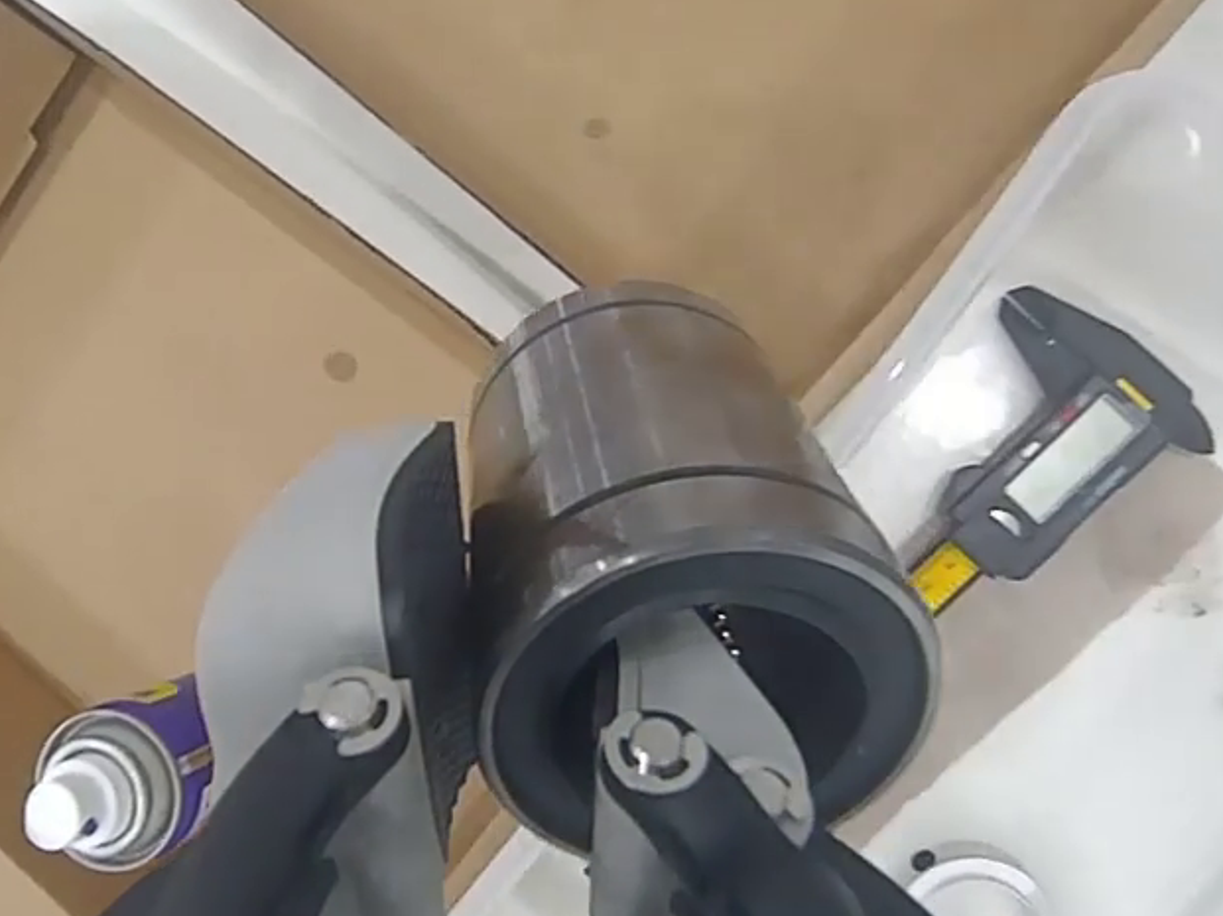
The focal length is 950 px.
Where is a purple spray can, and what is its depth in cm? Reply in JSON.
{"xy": [123, 779], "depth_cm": 24.0}
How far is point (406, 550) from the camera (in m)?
0.108
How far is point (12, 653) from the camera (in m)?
0.360
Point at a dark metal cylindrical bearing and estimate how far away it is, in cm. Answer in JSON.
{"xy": [674, 487], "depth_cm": 10.9}
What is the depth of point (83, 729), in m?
0.248
